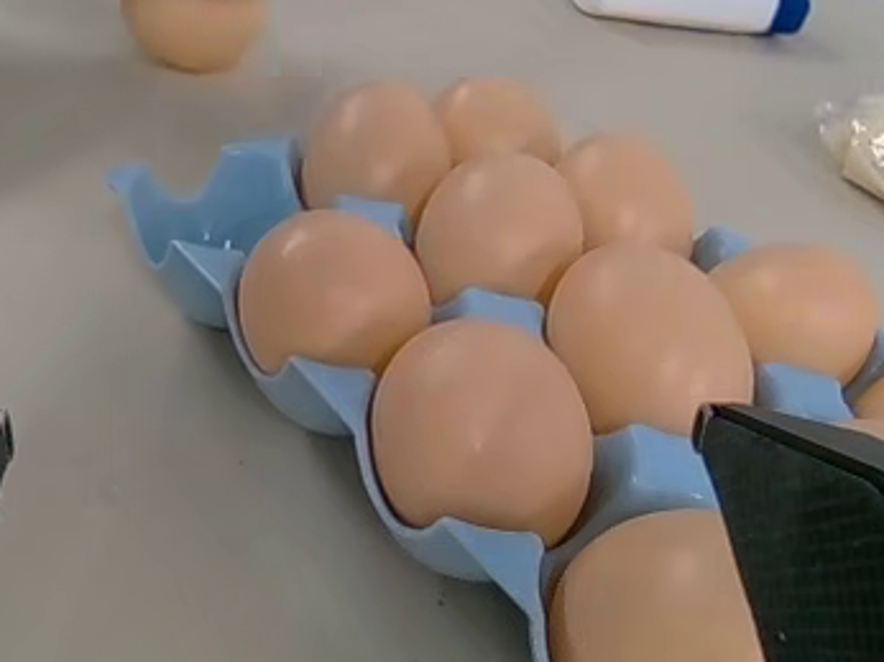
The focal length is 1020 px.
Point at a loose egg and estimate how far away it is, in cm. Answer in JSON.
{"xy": [190, 14], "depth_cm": 35.6}
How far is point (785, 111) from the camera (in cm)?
46.2
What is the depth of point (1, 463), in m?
0.098
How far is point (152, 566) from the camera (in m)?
0.198
